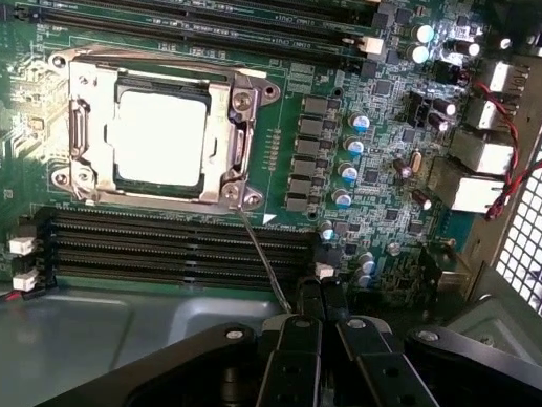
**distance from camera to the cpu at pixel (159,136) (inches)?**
7.4 inches

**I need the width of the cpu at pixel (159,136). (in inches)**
1.7 inches

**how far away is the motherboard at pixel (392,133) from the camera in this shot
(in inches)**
8.2 inches

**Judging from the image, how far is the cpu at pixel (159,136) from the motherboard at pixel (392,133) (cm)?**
11.3 centimeters

